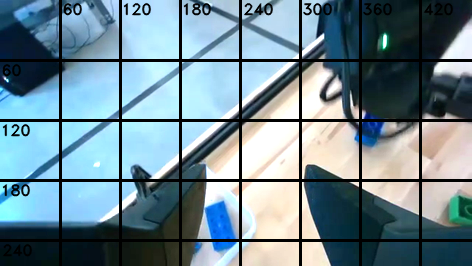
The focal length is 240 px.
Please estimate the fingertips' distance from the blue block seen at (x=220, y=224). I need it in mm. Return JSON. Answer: {"answer_mm": 265}
